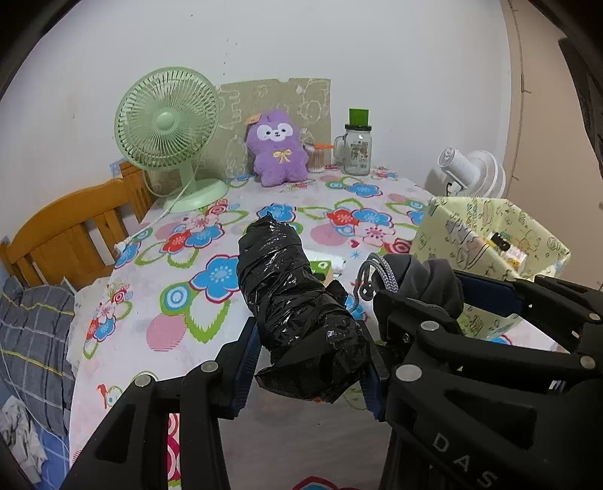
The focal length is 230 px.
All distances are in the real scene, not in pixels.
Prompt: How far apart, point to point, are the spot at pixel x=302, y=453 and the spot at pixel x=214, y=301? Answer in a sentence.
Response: The Euclidean distance from the spot at pixel x=302, y=453 to the spot at pixel x=214, y=301 measures 19.2 cm.

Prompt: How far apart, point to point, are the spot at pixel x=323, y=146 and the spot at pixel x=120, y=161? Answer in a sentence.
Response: The Euclidean distance from the spot at pixel x=323, y=146 to the spot at pixel x=120, y=161 measures 58.7 cm.

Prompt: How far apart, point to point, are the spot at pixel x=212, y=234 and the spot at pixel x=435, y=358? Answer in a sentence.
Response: The Euclidean distance from the spot at pixel x=212, y=234 to the spot at pixel x=435, y=358 measures 38.4 cm.

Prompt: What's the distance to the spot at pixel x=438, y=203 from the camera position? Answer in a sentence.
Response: The spot at pixel x=438, y=203 appears at a camera distance of 22.1 cm.

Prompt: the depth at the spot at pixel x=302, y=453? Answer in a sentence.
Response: The photo places the spot at pixel x=302, y=453 at a depth of 13.3 cm.

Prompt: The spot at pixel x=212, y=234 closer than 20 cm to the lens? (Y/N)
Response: N.

